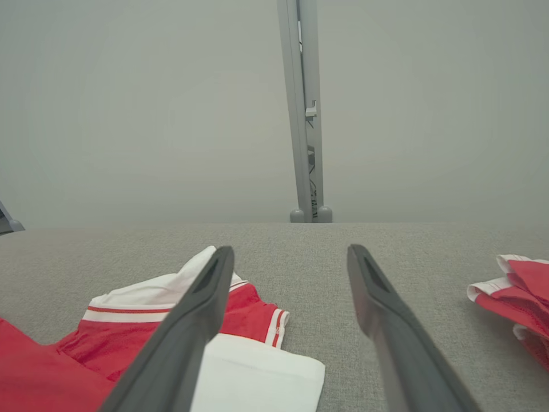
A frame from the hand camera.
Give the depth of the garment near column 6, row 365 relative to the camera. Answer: about 22 centimetres
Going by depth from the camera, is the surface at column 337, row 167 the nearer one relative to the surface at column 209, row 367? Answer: no
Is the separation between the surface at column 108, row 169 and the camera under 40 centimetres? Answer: no
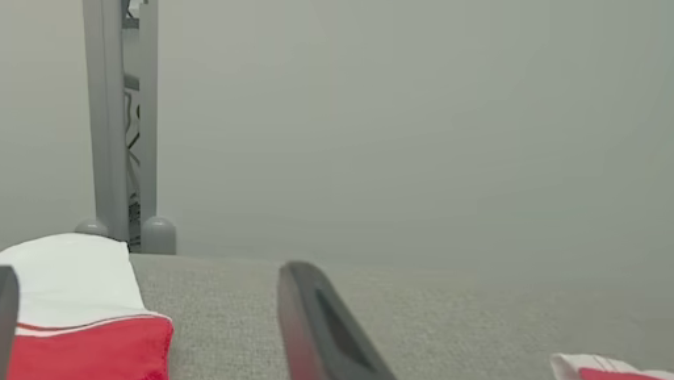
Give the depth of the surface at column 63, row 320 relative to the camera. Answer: about 29 centimetres
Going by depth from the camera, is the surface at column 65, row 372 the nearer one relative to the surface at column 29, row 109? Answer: yes
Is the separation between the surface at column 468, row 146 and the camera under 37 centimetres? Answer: no
